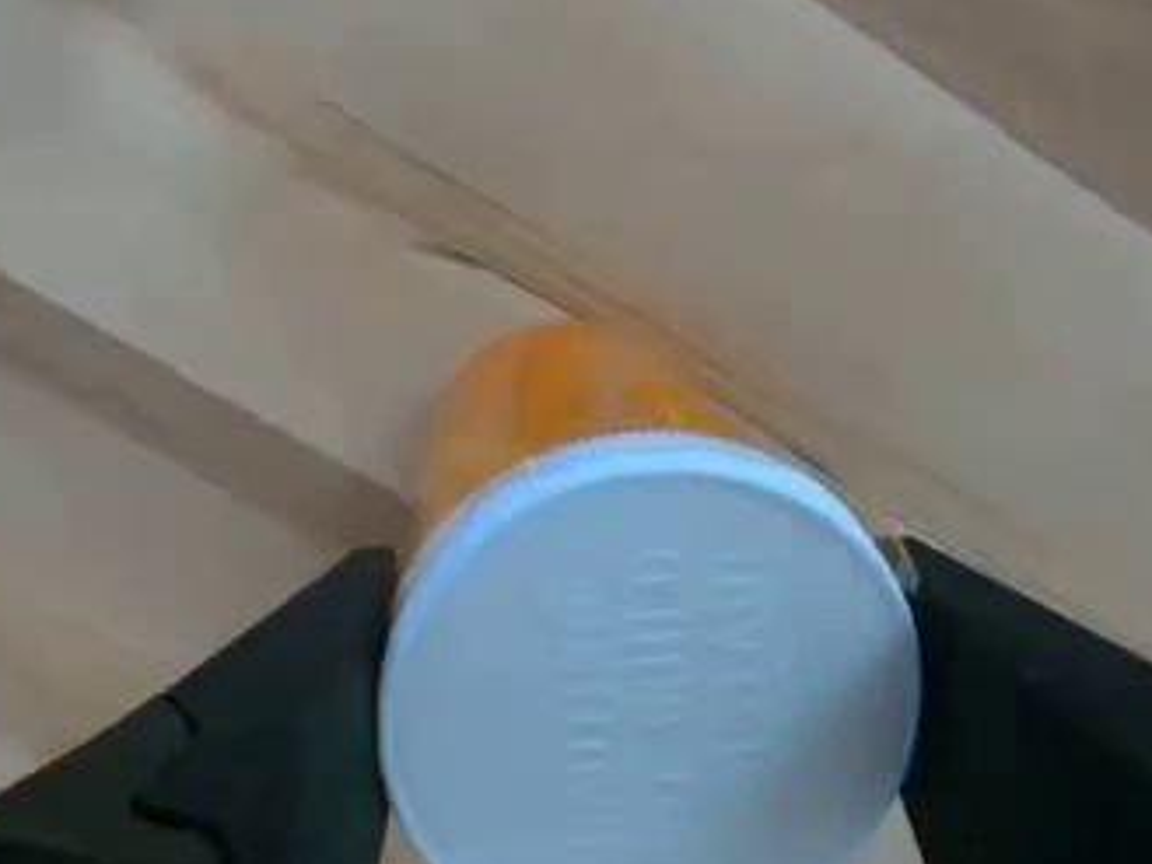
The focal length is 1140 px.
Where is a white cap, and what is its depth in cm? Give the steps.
Position in the image: (646, 694)
Endpoints: (383, 692), (915, 692)
Apparent size = 915 − 383 = 532 px
Actual size ≈ 4.1 cm
Depth = focal length × actual size ÷ apparent size = 1140 × 4.1 ÷ 532 = 8.8 cm
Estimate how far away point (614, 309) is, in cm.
16.4
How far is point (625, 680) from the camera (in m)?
0.085
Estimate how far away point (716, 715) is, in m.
0.087
